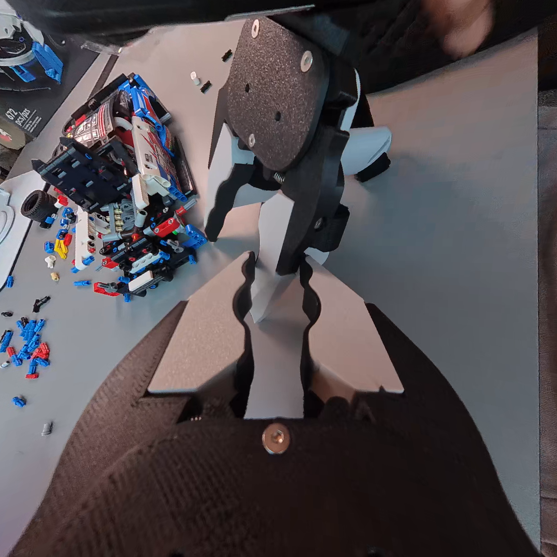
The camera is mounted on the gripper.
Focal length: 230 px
Which is nearest the camera out of the grey table near [451, 241] and the partly built Lego car near [130, 181]?
Should be the grey table.
hey which is further back, the black tyre near [38, 204] or the point at [81, 403]
The black tyre near [38, 204] is more distant.
How far apart, point to point, are the point at [184, 260] and the partly built Lego car near [130, 181]? I need it in mm.
I get 86 mm.
Can you measure the grey table near [451, 241] to the black tyre near [38, 204]? I need it in mm.
Straight line: 479 mm.
Estimate the camera's range to the point at [63, 309]. I need it in mm.
The camera is 269 mm from the point at [63, 309].
Farther one, the point at [304, 30] or the point at [371, 98]?
It's the point at [371, 98].
